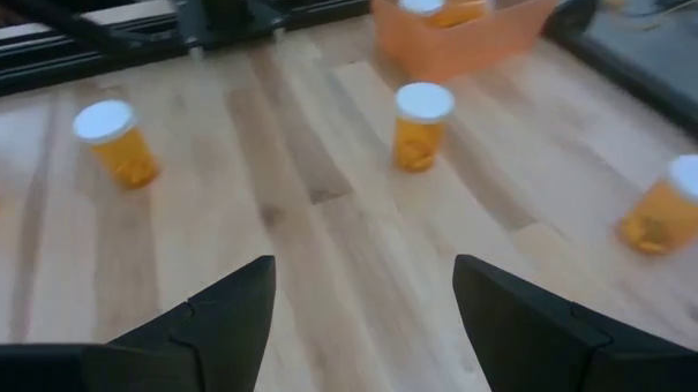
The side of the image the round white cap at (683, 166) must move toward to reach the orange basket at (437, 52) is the left.
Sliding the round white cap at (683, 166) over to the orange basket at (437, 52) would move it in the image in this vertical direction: up.
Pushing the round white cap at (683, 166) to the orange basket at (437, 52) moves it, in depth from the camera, farther
